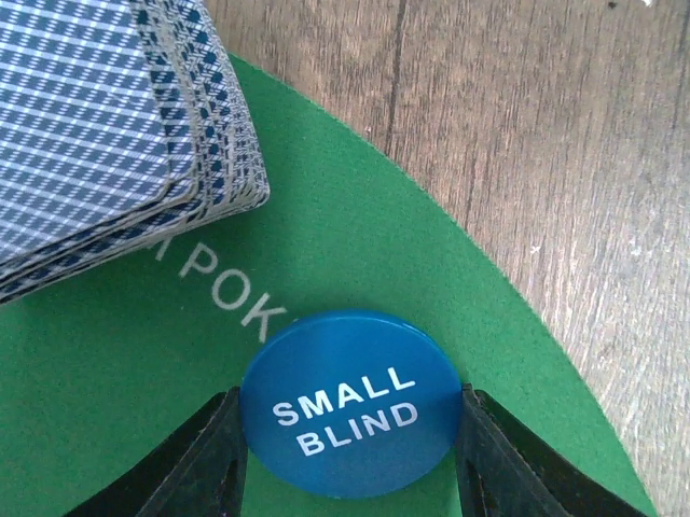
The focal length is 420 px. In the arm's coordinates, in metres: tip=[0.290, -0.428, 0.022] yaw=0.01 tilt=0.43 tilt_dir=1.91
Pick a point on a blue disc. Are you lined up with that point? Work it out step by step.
Blue disc: pixel (350, 397)
Where the gripper would land: (352, 416)
Error right in the image ≈ 0.000 m
Error up in the image ≈ 0.006 m
Image right, in the arm's axes = (cos(yaw), sin(yaw)) = (cos(0.01), sin(0.01)) = (1.000, 0.010)
Image up, in the arm's axes = (-sin(yaw), cos(yaw)) = (-0.010, 1.000)
Move = error right × image right + error up × image up = 0.000 × (1.000, 0.010) + 0.006 × (-0.010, 1.000) = (0.000, 0.006) m
Goal = tip + move = (0.290, -0.428) + (0.000, 0.006) = (0.290, -0.422) m
Distance to move = √(0.000² + 0.006²) = 0.006 m
Lined up (within 0.02 m)? 0.006 < 0.02, so yes
